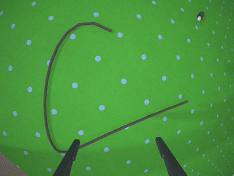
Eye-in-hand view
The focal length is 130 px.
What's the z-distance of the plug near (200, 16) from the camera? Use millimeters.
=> 205
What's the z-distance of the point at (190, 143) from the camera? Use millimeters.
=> 229
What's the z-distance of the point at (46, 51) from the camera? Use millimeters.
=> 157
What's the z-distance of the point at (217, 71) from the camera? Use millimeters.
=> 237
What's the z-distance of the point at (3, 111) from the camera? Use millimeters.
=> 144
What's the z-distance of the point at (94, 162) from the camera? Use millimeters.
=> 183
